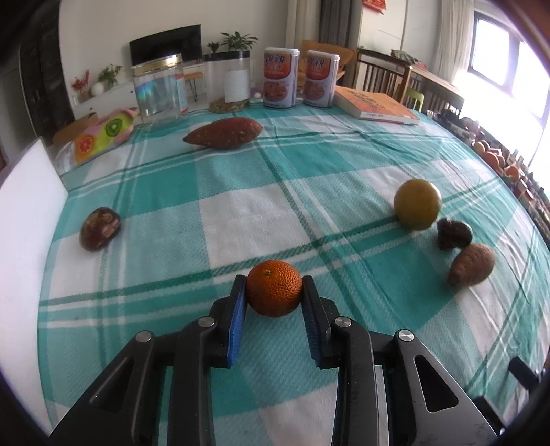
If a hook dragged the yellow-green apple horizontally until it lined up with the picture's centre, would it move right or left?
left

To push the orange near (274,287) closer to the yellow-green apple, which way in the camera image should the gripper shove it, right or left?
right

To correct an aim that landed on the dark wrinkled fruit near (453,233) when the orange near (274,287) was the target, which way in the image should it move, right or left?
left

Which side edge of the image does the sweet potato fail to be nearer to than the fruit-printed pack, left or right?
left

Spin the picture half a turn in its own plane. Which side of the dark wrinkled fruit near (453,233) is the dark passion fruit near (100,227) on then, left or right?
right

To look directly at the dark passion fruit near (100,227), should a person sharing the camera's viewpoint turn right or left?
left

